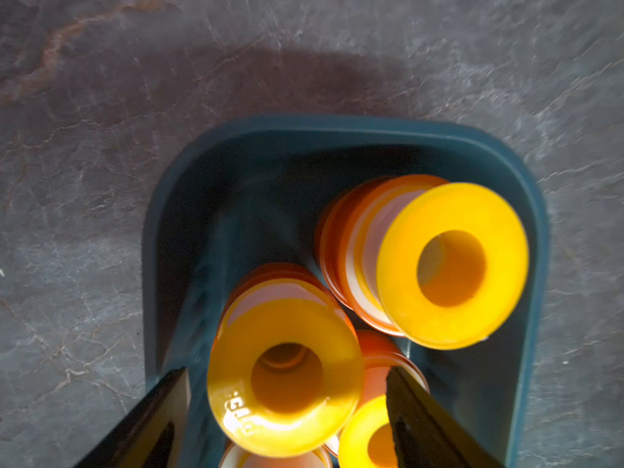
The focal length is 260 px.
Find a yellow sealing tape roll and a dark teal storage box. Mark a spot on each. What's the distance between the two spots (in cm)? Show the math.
Yellow sealing tape roll: pixel (448, 311), depth ~ 9.9 cm
Dark teal storage box: pixel (243, 194), depth ~ 15.9 cm
Difference in the image plane ~ 10.0 cm
Depth difference = 15.9 - 9.9 = 6.0 cm
Distance = sqrt(difference in the image plane**2 + depth difference**2) = sqrt(10.0**2 + 6.0**2) = 11.7 cm
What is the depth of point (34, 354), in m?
0.169
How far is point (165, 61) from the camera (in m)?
0.151
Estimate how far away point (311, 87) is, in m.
0.157
